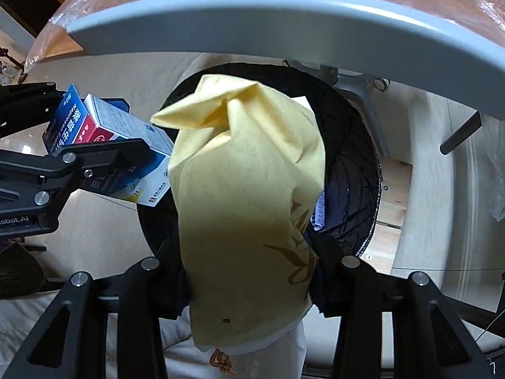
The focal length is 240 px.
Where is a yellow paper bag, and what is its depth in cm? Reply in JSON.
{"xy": [246, 168], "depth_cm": 7.2}
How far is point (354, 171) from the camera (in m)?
0.213
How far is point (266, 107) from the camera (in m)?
0.079
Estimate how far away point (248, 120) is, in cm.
7.5
